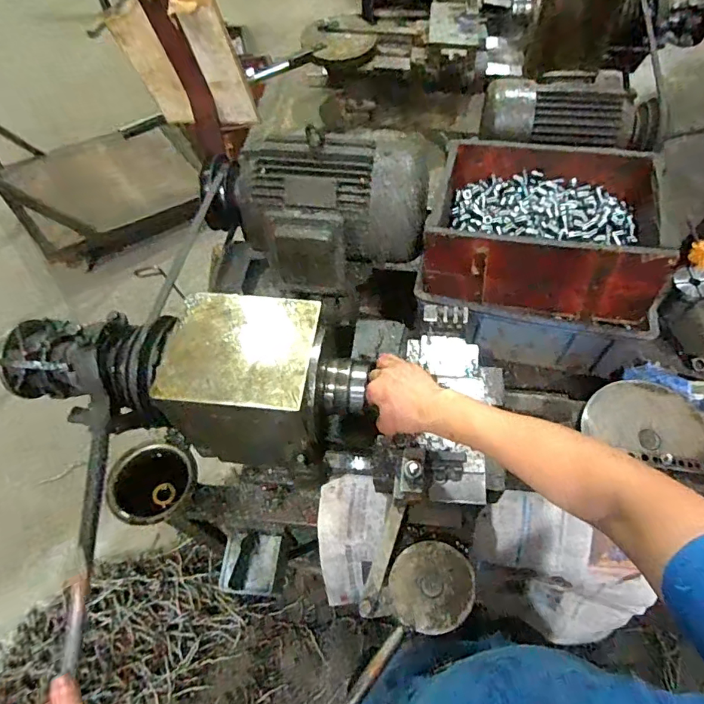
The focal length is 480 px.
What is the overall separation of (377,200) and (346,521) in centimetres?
51.0

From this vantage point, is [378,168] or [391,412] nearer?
[391,412]

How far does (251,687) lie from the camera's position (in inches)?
48.58

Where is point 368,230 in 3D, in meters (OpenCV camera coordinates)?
(0.028, -0.196, 0.794)

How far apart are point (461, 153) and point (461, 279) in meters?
0.248

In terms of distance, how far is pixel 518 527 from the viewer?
28.14 inches

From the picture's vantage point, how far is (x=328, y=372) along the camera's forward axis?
60.4 centimetres

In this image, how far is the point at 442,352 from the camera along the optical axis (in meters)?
0.741

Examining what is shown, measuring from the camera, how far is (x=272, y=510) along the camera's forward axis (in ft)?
2.593

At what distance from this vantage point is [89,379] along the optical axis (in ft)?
2.043

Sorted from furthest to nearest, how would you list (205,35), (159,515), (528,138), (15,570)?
(15,570)
(528,138)
(205,35)
(159,515)

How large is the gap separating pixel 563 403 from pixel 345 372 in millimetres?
357

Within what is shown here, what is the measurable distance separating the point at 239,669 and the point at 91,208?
1.980 metres

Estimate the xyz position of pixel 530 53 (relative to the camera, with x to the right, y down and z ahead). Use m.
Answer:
(0.431, -0.712, 1.177)

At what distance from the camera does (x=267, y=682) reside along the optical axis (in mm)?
1237

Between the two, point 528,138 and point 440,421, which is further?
point 528,138

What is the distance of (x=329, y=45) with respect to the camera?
50.20 inches

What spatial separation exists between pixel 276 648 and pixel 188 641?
233 mm

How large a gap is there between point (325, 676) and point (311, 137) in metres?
1.293

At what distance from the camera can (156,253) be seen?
6.727ft

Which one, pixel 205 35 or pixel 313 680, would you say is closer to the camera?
pixel 205 35

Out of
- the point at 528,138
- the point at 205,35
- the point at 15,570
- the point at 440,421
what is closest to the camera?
the point at 440,421

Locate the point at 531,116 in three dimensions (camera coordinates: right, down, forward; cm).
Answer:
(35.1, -45.6, 94.6)
